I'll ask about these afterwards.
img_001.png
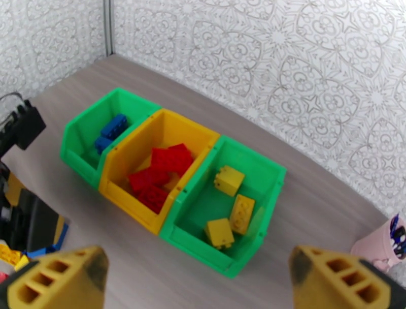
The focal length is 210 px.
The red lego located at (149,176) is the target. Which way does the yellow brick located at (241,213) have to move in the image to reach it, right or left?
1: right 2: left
2
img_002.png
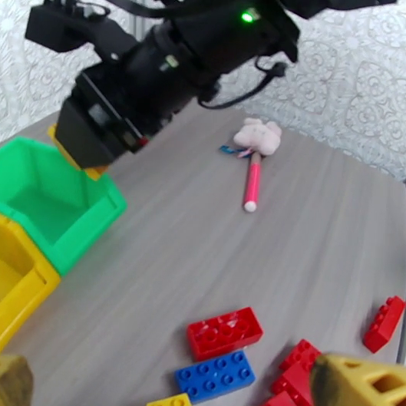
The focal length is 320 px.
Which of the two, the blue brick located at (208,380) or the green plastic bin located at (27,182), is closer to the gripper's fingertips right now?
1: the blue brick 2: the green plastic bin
1
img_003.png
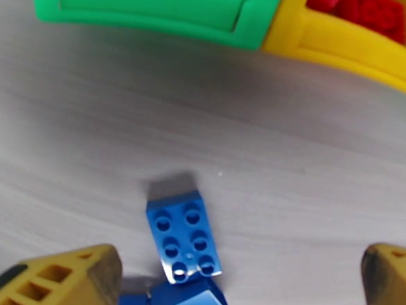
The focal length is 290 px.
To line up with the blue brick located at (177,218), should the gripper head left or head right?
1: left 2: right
1
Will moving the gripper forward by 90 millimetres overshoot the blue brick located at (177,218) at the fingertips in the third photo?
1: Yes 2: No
1
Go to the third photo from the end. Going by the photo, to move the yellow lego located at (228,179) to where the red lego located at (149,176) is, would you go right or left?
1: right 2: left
2
